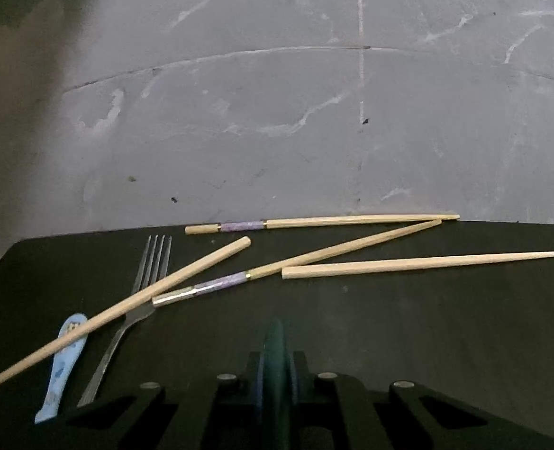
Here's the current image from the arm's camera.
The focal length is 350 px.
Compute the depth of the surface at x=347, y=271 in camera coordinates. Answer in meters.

It's 0.234 meters away.

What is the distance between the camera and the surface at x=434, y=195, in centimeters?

Estimated at 27.1 centimeters.

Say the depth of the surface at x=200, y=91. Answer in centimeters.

Close to 23.9 centimeters.

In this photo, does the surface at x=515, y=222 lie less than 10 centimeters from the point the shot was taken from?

no

